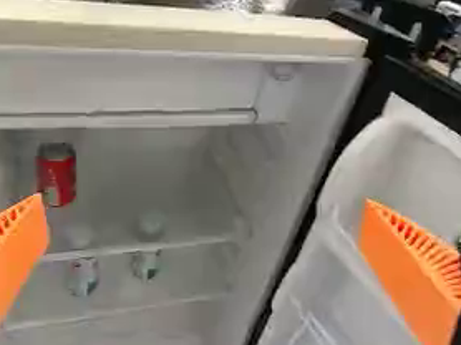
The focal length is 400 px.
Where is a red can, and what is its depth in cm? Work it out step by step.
Location: (53, 153)
Edges: (56, 143), (56, 206)
Span in the image = 206 - 143 = 63 px
Physical span ≈ 10.5 cm
Distance from the camera = focal length × physical span / span in the image = 400 × 10.5 / 63 = 66.7 cm
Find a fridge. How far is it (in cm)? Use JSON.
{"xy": [249, 143], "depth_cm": 66.8}
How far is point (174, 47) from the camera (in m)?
0.344
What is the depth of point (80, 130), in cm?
77.5
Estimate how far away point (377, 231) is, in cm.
16.9
